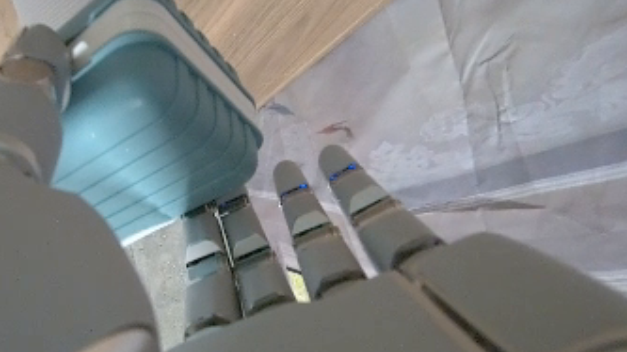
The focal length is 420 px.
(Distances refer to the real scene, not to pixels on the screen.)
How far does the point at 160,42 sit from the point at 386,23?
0.397 m

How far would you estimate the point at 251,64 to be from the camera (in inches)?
18.91

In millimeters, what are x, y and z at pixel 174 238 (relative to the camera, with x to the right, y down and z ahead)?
(-283, 115, 804)

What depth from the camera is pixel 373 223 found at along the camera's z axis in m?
0.127

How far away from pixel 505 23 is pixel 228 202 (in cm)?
31.6

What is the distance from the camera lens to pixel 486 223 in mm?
409

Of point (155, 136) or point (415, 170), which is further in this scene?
point (415, 170)

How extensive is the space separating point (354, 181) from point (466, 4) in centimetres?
31.5

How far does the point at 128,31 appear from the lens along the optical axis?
0.101m

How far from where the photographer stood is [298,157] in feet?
1.932

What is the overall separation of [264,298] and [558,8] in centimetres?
33.2

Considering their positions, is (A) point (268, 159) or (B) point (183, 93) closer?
(B) point (183, 93)

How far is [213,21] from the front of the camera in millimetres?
366

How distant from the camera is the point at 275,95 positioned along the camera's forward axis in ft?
2.014

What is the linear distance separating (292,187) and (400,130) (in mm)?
321

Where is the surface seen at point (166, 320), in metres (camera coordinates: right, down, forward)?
(-0.284, 0.258, 0.756)

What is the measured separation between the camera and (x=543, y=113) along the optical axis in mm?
372

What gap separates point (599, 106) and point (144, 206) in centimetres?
32.7

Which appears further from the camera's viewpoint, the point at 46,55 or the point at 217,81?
the point at 217,81

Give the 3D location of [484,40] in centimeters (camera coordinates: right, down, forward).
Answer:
(13.5, -10.2, 40.1)

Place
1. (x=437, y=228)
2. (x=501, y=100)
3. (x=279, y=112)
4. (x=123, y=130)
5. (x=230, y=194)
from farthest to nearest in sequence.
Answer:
1. (x=279, y=112)
2. (x=437, y=228)
3. (x=501, y=100)
4. (x=230, y=194)
5. (x=123, y=130)

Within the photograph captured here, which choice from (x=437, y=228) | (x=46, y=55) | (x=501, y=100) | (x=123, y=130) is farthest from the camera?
(x=437, y=228)

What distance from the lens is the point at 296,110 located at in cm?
58.7
